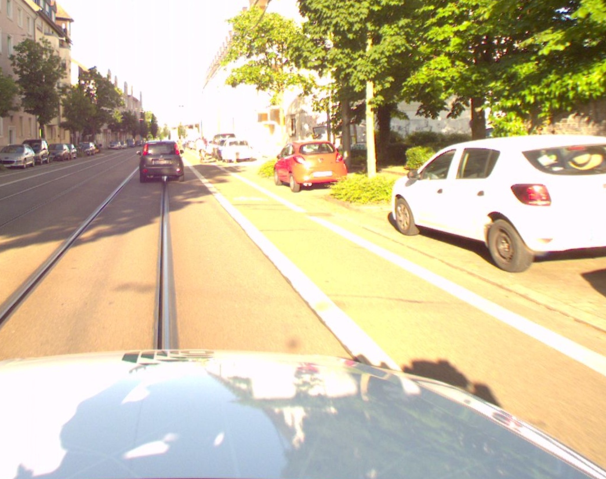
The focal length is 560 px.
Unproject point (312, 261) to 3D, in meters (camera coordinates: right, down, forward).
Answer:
(0.03, 0.25, 7.25)

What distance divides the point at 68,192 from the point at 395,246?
10347 mm

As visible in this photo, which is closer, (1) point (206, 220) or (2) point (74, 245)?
(2) point (74, 245)

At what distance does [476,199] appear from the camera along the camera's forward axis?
25.8ft

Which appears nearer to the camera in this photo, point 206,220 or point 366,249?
point 366,249

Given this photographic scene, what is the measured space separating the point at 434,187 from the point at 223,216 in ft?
12.7

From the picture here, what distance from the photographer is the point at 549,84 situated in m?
11.7

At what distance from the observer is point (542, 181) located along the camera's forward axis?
7017mm

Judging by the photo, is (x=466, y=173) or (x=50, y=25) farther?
(x=50, y=25)

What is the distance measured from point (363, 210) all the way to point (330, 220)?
165 centimetres

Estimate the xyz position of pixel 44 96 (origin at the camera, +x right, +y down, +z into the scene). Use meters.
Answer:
(-19.75, -10.47, 38.99)

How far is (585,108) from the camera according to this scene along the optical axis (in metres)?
11.5

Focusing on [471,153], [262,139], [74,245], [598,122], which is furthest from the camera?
[262,139]

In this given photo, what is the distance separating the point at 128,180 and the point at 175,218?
10.1 m

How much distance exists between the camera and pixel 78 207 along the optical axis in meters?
11.8

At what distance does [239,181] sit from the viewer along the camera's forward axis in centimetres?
1973

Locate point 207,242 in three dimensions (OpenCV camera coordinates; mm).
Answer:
(-1419, 60, 8133)

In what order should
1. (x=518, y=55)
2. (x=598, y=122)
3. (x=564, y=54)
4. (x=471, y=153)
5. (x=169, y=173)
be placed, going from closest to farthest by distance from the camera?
1. (x=471, y=153)
2. (x=598, y=122)
3. (x=564, y=54)
4. (x=518, y=55)
5. (x=169, y=173)

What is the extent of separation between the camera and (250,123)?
49172 millimetres

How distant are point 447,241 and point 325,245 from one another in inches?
73.5

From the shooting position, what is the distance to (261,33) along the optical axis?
70.3ft

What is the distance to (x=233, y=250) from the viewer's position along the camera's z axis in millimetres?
7674

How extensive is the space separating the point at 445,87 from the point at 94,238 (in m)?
11.6
